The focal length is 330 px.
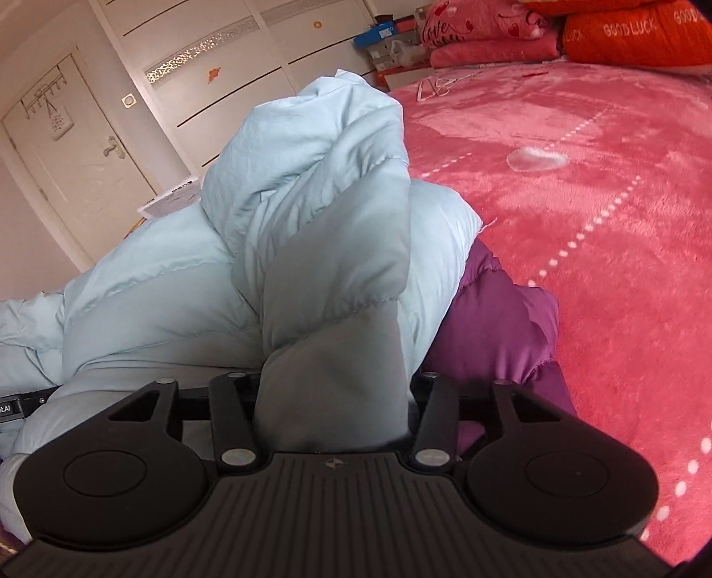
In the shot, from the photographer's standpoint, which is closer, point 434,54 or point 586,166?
point 586,166

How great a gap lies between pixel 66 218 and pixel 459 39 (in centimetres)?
265.4

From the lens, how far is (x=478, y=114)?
2.038 feet

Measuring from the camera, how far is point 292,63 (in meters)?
1.703

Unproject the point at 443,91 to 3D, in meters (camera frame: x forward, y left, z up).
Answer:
(0.886, -0.314, 0.623)

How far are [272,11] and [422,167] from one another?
6.135 ft

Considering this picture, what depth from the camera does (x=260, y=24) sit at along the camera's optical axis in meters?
1.488

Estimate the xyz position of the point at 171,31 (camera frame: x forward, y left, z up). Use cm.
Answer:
(126.3, 99.1, 146.4)

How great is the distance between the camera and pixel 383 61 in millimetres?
1712

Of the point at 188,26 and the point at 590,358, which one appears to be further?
the point at 188,26

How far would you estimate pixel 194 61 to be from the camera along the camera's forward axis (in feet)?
4.679

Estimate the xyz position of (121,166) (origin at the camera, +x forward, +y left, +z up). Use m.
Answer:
(1.830, 1.577, 0.857)

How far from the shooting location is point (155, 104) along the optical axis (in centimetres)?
142.2

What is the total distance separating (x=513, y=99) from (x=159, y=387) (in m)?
0.848

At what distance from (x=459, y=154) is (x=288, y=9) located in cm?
190.8

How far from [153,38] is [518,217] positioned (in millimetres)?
2059

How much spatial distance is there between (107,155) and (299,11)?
1623 millimetres

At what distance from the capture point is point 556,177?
0.360m

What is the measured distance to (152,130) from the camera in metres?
1.828

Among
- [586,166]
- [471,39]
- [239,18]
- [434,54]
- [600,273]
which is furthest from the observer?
[239,18]

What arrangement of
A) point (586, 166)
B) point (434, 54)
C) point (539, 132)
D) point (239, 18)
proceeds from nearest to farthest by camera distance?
point (586, 166)
point (539, 132)
point (434, 54)
point (239, 18)

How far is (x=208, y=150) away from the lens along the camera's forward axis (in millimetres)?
1713

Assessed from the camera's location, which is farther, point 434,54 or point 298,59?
point 298,59
